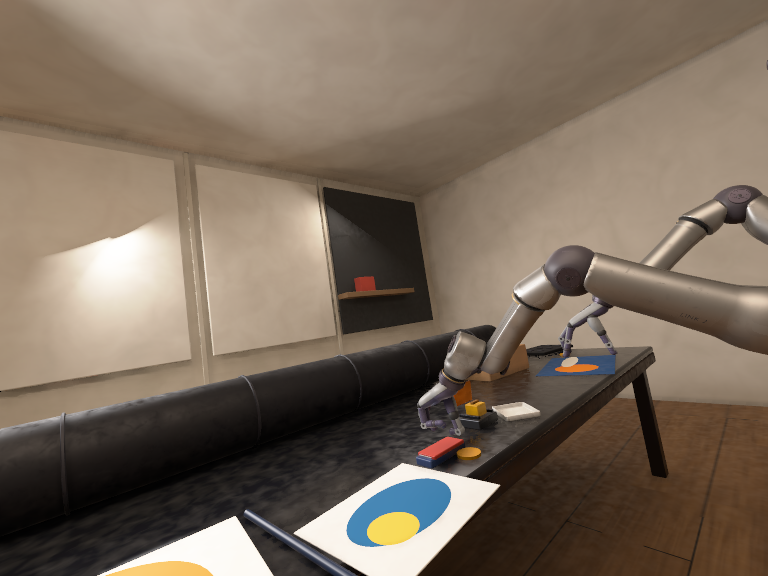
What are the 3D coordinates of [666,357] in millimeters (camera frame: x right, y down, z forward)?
(2657, 654, 3195)

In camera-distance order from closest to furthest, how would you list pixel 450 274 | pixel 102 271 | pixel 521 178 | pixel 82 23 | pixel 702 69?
pixel 82 23
pixel 102 271
pixel 702 69
pixel 521 178
pixel 450 274

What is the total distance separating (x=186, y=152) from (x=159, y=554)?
3.467 m

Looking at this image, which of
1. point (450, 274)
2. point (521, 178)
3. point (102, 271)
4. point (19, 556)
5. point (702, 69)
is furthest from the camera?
point (450, 274)

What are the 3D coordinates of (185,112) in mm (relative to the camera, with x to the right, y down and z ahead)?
(-1580, -1397, 2704)

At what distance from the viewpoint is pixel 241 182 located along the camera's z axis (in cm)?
345.2

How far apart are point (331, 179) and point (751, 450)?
438.4cm

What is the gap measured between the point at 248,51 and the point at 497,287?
142.15 inches

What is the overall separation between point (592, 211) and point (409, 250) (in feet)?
7.481

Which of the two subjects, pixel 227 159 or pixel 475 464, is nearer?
pixel 475 464

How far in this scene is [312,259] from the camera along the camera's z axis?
3.839 meters

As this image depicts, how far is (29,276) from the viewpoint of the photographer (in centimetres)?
234.8

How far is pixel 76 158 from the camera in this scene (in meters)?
2.625

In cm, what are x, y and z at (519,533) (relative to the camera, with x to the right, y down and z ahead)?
(66.9, 121.2, 167.8)

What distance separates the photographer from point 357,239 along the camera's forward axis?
14.170ft

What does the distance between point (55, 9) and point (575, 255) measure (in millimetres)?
2769

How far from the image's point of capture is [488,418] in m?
1.121

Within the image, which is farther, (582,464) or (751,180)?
(751,180)

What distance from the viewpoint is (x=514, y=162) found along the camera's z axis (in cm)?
421.1

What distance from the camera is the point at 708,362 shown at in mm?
2981

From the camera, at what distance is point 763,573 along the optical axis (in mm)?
1262

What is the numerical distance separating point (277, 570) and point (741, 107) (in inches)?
167.61

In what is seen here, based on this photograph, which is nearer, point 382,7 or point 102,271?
point 382,7
